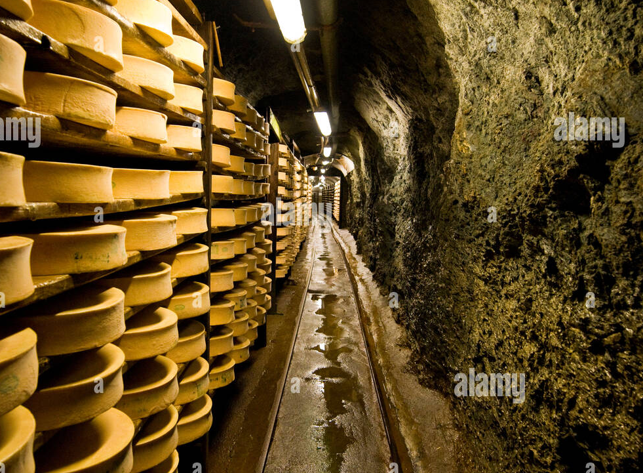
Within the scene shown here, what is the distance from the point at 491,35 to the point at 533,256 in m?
1.79

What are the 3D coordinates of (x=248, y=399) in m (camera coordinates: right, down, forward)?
(-0.84, 1.85, 4.08)

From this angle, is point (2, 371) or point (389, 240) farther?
point (389, 240)

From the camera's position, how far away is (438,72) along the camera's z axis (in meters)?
4.41

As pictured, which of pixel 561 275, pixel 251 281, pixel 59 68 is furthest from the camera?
pixel 251 281

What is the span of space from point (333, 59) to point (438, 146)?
199cm

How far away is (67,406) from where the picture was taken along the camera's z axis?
1276mm

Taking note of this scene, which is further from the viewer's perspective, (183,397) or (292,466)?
(292,466)

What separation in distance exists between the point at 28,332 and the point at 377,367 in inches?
185

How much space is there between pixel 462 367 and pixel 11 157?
3.69 m

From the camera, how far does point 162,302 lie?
93.7 inches

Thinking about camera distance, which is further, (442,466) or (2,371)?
(442,466)

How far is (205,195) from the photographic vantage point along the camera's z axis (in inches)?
116

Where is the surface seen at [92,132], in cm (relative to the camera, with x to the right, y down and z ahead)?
(-94, -43, 145)

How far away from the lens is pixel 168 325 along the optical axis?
1928 mm

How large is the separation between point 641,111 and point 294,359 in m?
4.82

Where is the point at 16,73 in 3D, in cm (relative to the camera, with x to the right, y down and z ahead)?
(-86, -46, 98)

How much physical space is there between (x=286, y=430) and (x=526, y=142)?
343cm

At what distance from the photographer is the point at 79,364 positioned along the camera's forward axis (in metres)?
1.44

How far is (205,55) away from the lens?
2.91 m

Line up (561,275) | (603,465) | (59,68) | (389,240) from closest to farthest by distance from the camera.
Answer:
(59,68), (603,465), (561,275), (389,240)

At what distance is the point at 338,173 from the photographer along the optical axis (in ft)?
99.3

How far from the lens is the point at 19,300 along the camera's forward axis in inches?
39.8
